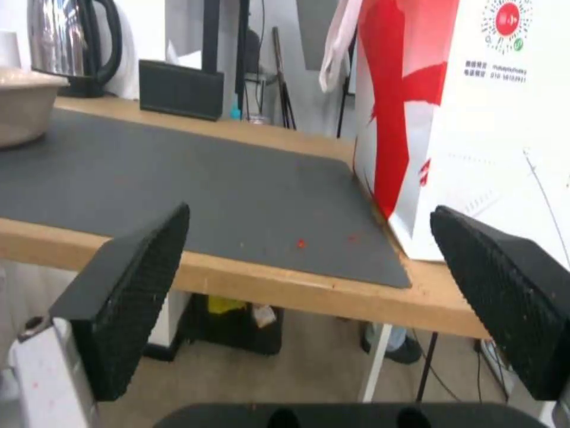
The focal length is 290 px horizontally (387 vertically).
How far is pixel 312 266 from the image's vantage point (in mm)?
273

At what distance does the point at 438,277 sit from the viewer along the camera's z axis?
0.961ft

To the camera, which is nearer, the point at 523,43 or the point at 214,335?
the point at 523,43

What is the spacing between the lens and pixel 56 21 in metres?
0.702

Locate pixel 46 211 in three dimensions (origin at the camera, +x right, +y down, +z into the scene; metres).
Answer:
(-0.232, 0.000, 0.282)

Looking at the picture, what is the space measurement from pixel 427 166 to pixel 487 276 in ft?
0.761

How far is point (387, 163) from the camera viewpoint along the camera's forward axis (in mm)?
346

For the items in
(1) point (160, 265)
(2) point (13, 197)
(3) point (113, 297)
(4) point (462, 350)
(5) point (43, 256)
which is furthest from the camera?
(4) point (462, 350)

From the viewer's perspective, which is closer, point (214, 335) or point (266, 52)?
point (214, 335)

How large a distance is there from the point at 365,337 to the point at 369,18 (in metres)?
1.407

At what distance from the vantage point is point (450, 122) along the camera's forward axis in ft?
0.930

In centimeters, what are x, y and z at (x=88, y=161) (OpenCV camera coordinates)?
(-27.1, -5.3, 39.9)

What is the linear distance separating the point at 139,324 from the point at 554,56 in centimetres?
36.8

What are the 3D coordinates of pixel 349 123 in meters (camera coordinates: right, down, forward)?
(0.681, -0.681, 2.970)

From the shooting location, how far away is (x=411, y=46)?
300 millimetres

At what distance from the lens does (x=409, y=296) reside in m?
0.258

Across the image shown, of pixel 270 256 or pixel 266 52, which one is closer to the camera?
pixel 270 256

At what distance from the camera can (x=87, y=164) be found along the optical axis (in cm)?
39.1

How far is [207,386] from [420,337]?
3.782 ft

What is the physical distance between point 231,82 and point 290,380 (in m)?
1.047

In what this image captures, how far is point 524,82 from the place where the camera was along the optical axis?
0.268m

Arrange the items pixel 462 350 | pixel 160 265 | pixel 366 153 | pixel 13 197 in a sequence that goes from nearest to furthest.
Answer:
pixel 160 265
pixel 13 197
pixel 366 153
pixel 462 350

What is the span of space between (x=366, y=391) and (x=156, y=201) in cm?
101.4
